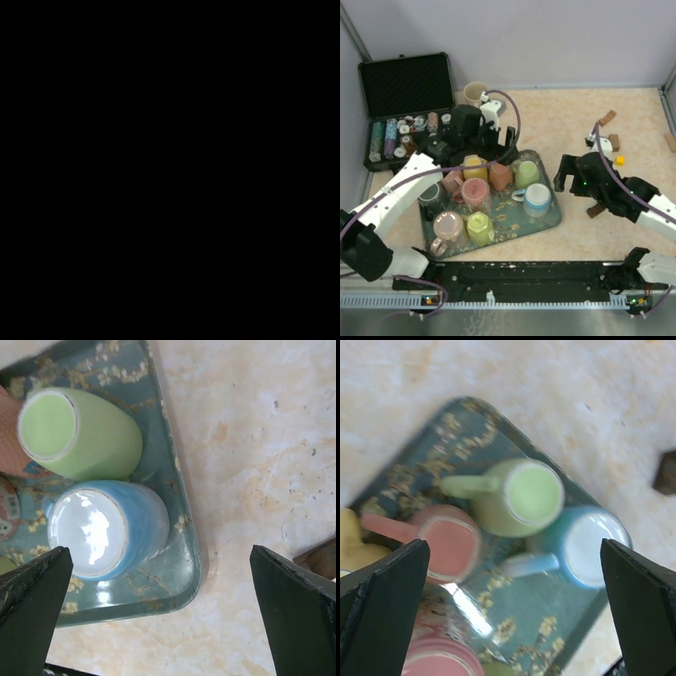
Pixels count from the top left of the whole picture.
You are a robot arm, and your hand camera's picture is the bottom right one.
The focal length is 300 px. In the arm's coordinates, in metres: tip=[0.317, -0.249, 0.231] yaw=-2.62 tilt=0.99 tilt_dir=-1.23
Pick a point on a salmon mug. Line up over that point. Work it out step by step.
Salmon mug: at (447, 540)
Where the gripper would land: (480, 543)
Gap right in the image ≈ -0.026 m
Gap up in the image ≈ 0.002 m
Image right, in the arm's axes = (cos(yaw), sin(yaw)) = (cos(-2.62), sin(-2.62)) = (-0.867, -0.498)
Image up, in the arm's axes = (-sin(yaw), cos(yaw)) = (0.498, -0.867)
Move = gap right × image right + gap up × image up = -0.026 × (-0.867, -0.498) + 0.002 × (0.498, -0.867) = (0.024, 0.011) m
New position = tip + move = (0.317, -0.249) + (0.024, 0.011) = (0.341, -0.238) m
Length of the move = √(0.024² + 0.011²) = 0.026 m
Lined up before moving (within 0.02 m)? 0.026 ≥ 0.02, so no
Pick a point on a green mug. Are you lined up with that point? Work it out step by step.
Green mug: at (520, 497)
Where the gripper would land: (480, 543)
Gap right in the image ≈ 0.035 m
Gap up in the image ≈ 0.039 m
Image right, in the arm's axes = (cos(yaw), sin(yaw)) = (cos(-2.62), sin(-2.62)) = (-0.867, -0.498)
Image up, in the arm's axes = (-sin(yaw), cos(yaw)) = (0.498, -0.867)
Move = gap right × image right + gap up × image up = 0.035 × (-0.867, -0.498) + 0.039 × (0.498, -0.867) = (-0.011, -0.051) m
New position = tip + move = (0.317, -0.249) + (-0.011, -0.051) = (0.306, -0.300) m
Length of the move = √((-0.011)² + (-0.051)²) = 0.052 m
Lined up (within 0.02 m)? 0.052 ≥ 0.02, so no
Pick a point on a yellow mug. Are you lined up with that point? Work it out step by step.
Yellow mug: at (341, 550)
Where the gripper would land: (480, 543)
Gap right in the image ≈ -0.107 m
Gap up in the image ≈ -0.005 m
Image right, in the arm's axes = (cos(yaw), sin(yaw)) = (cos(-2.62), sin(-2.62)) = (-0.867, -0.498)
Image up, in the arm's axes = (-sin(yaw), cos(yaw)) = (0.498, -0.867)
Move = gap right × image right + gap up × image up = -0.107 × (-0.867, -0.498) + (-0.005) × (0.498, -0.867) = (0.090, 0.058) m
New position = tip + move = (0.317, -0.249) + (0.090, 0.058) = (0.407, -0.191) m
Length of the move = √(0.090² + 0.058²) = 0.107 m
Lined up (within 0.02 m)? 0.107 ≥ 0.02, so no
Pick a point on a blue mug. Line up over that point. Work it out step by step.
Blue mug: at (579, 544)
Where the gripper would land: (480, 543)
Gap right in the image ≈ 0.098 m
Gap up in the image ≈ -0.001 m
Image right, in the arm's axes = (cos(yaw), sin(yaw)) = (cos(-2.62), sin(-2.62)) = (-0.867, -0.498)
Image up, in the arm's axes = (-sin(yaw), cos(yaw)) = (0.498, -0.867)
Move = gap right × image right + gap up × image up = 0.098 × (-0.867, -0.498) + (-0.001) × (0.498, -0.867) = (-0.085, -0.048) m
New position = tip + move = (0.317, -0.249) + (-0.085, -0.048) = (0.232, -0.297) m
Length of the move = √((-0.085)² + (-0.048)²) = 0.098 m
Lined up before moving (within 0.02 m)? 0.098 ≥ 0.02, so no
